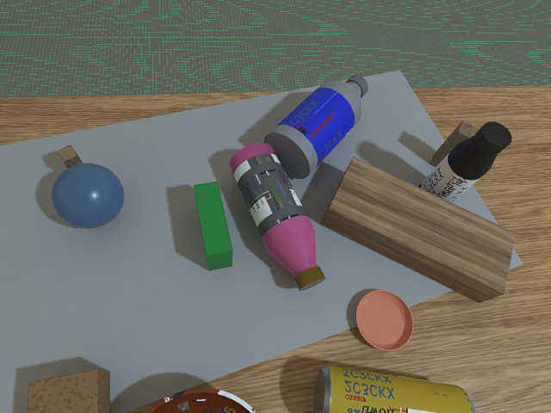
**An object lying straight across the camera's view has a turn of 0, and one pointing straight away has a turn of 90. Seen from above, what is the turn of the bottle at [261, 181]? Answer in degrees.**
66°

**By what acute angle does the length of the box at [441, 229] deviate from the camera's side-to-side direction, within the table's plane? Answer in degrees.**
26°

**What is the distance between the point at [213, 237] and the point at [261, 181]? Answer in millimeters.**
80 mm

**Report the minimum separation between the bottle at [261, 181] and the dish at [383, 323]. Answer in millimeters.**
46 mm

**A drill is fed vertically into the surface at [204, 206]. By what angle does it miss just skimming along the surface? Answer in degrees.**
90°

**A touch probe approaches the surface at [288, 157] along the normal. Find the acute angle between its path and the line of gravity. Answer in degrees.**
90°

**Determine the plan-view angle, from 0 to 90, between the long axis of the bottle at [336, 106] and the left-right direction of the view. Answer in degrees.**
51°

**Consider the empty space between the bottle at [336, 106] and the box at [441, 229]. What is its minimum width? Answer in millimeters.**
27 mm

